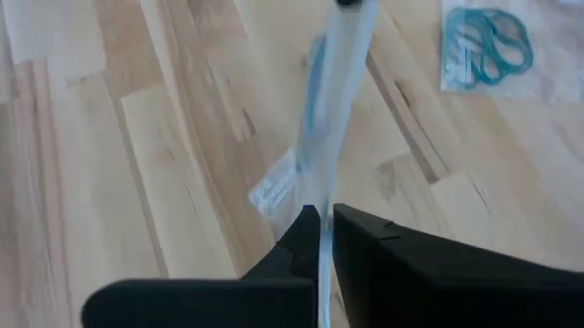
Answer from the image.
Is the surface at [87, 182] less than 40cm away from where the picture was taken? yes
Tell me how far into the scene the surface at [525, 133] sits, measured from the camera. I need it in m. 0.250m
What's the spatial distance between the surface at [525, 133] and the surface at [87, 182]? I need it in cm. 37.7cm
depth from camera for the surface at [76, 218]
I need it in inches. 9.6in
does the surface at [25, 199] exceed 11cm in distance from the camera yes
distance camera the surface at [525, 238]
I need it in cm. 22.9cm
